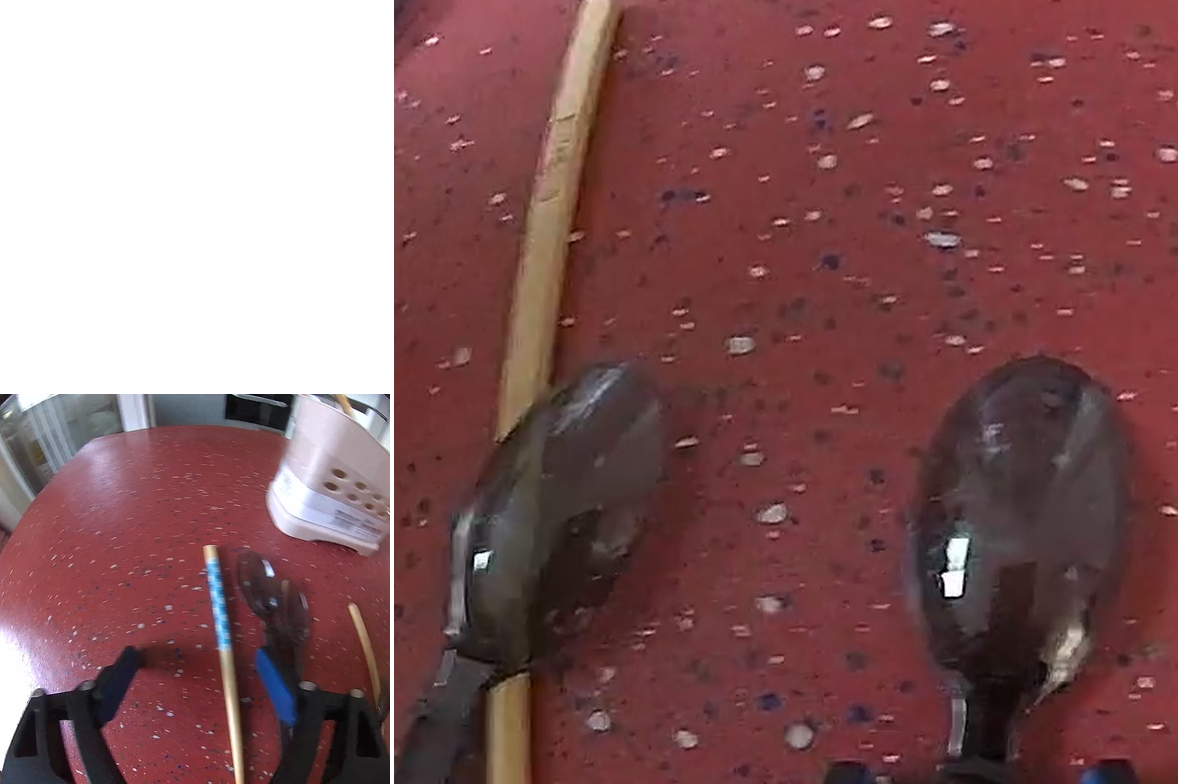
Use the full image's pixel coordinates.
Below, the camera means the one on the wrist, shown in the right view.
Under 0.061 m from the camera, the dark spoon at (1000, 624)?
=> No
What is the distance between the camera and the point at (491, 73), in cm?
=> 19.2 cm
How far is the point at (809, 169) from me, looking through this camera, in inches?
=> 6.4 in
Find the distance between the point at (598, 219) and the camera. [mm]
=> 169 mm
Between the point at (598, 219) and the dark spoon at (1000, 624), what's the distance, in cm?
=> 10.4 cm
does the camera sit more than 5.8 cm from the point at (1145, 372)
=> Yes
